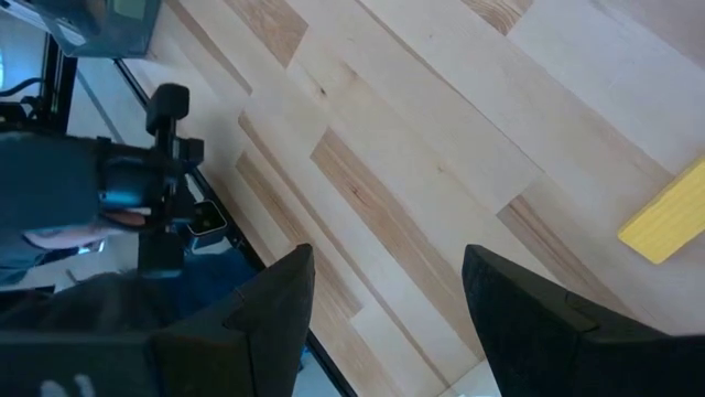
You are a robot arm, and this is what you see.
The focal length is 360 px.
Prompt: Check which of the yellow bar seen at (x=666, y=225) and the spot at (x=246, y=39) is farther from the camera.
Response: the spot at (x=246, y=39)

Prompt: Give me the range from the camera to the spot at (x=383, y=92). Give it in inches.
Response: around 11.2in

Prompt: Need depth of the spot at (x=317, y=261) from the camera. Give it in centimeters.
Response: around 36.0cm

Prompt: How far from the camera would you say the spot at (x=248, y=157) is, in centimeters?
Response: around 39.2cm

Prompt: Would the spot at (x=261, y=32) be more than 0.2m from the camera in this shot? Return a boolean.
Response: true

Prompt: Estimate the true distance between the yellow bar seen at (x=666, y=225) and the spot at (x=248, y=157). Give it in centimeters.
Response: around 35.4cm

